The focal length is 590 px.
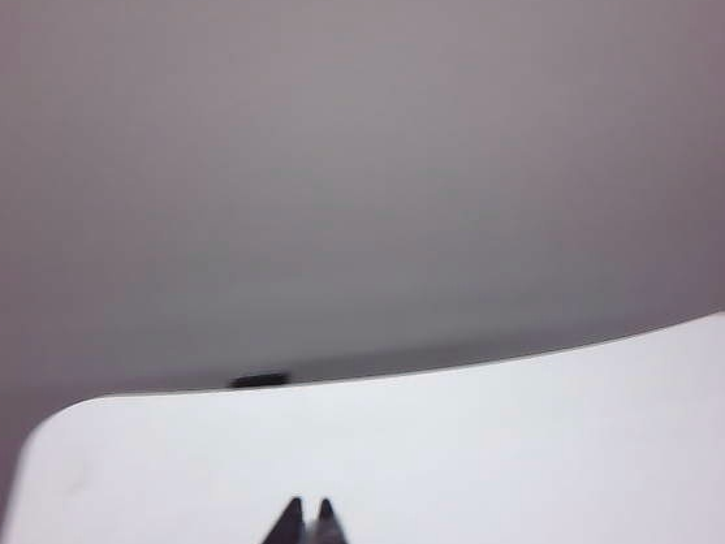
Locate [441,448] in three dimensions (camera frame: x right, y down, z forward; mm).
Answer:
(61, 136, 454)

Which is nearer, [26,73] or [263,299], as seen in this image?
[26,73]

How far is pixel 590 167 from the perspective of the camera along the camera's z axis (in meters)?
0.86

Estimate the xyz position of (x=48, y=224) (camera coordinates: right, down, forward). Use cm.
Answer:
(-37.8, -5.7, 71.9)

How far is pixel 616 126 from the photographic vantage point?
0.83 meters

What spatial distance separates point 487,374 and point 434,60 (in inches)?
15.73

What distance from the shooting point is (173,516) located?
0.39 metres

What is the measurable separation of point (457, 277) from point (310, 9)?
1.435 ft

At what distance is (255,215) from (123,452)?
405 millimetres

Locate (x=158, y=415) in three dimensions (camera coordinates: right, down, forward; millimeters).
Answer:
(-159, 112, 461)

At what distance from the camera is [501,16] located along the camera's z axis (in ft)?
2.35

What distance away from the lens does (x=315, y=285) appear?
2.808 ft

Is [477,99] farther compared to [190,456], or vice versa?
[477,99]

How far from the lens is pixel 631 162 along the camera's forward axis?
0.87 meters

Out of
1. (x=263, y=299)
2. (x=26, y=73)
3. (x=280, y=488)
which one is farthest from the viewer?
(x=263, y=299)

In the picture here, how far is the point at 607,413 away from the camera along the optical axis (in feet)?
1.64

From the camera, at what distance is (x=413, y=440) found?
459 millimetres

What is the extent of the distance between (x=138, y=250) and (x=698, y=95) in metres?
0.80

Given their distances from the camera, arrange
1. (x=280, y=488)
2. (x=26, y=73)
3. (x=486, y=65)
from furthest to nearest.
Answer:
1. (x=486, y=65)
2. (x=26, y=73)
3. (x=280, y=488)

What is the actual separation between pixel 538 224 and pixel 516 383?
424 millimetres

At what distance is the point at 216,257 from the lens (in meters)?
0.79

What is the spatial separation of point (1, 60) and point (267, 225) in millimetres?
337
